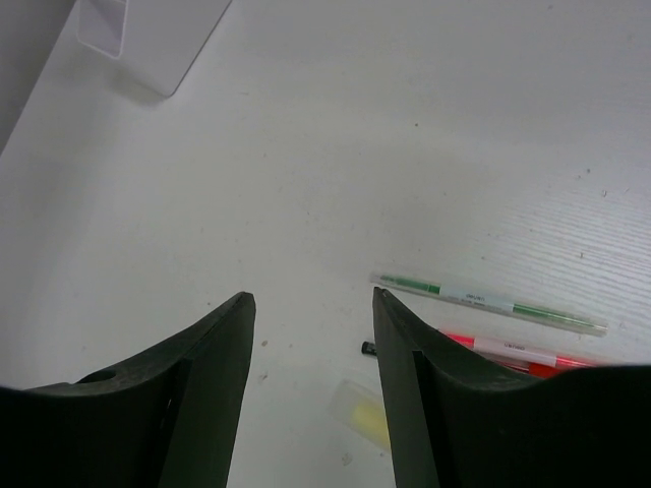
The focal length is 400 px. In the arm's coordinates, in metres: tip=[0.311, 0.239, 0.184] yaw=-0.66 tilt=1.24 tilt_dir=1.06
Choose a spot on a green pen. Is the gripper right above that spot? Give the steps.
Green pen: at (453, 294)
Spot straight below the gripper: (409, 339)
Offset right in the picture ~ 0.035 m
Offset up in the picture ~ 0.028 m
Picture right, in the arm's axes = (cos(yaw), sin(yaw)) = (cos(-0.66), sin(-0.66)) = (0.790, -0.613)
Picture up, in the arm's axes = (-sin(yaw), cos(yaw)) = (0.613, 0.790)
Move = offset right * picture right + offset up * picture up = 0.035 * (0.790, -0.613) + 0.028 * (0.613, 0.790) = (0.045, 0.001) m
New position = tip + move = (0.311, 0.239) + (0.045, 0.001) = (0.356, 0.240) m
Length of the move = sqrt(0.045**2 + 0.001**2) = 0.045 m
Lined up (within 0.02 m)? 0.045 >= 0.02, so no
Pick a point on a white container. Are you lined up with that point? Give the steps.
White container: at (155, 38)
Spot straight below the gripper: (409, 339)
Offset right in the picture ~ -0.220 m
Offset up in the picture ~ 0.306 m
Picture right, in the arm's axes = (cos(yaw), sin(yaw)) = (cos(-0.66), sin(-0.66)) = (0.790, -0.613)
Picture up, in the arm's axes = (-sin(yaw), cos(yaw)) = (0.613, 0.790)
Move = offset right * picture right + offset up * picture up = -0.220 * (0.790, -0.613) + 0.306 * (0.613, 0.790) = (0.014, 0.377) m
New position = tip + move = (0.311, 0.239) + (0.014, 0.377) = (0.325, 0.616) m
Length of the move = sqrt(0.014**2 + 0.377**2) = 0.377 m
Lined up (within 0.02 m)? 0.377 >= 0.02, so no
